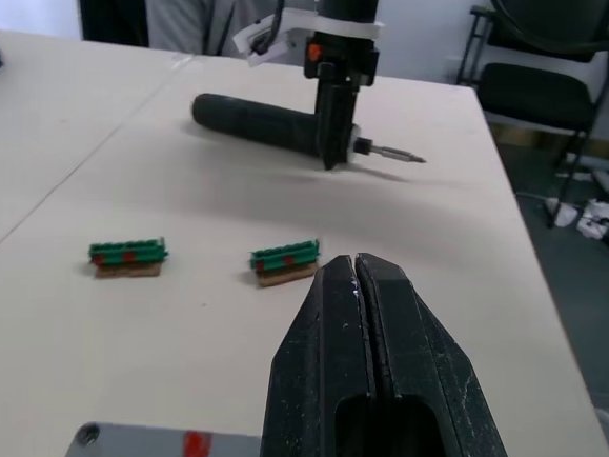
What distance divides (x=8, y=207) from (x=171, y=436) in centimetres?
26.3

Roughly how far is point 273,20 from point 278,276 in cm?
21.7

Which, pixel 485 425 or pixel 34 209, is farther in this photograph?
pixel 34 209

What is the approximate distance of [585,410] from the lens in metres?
0.211

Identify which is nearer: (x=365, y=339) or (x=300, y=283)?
(x=365, y=339)

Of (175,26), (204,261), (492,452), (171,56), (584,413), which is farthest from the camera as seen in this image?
(175,26)

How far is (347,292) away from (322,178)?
0.967ft

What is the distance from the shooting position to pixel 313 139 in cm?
37.1

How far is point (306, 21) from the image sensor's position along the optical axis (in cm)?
32.7

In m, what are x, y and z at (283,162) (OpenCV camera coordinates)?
(-0.019, -0.060, 0.382)

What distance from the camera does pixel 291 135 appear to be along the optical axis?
0.379 m

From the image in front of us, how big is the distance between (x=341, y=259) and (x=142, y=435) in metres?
0.106

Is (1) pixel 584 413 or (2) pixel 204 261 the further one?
(2) pixel 204 261

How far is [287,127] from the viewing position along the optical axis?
380 mm

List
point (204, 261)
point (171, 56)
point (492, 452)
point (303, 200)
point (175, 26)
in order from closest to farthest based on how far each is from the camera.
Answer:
point (492, 452) → point (204, 261) → point (303, 200) → point (171, 56) → point (175, 26)

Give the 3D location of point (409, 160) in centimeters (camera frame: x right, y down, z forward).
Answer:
(9.9, -6.4, 38.7)

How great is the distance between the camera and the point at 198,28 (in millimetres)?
918

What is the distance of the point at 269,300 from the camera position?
258 mm

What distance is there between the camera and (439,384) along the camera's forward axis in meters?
0.060

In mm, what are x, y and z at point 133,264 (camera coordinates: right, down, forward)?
(-113, 24, 273)

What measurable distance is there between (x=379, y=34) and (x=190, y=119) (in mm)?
221

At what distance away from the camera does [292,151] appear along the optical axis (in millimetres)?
398

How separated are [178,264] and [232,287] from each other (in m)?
0.043
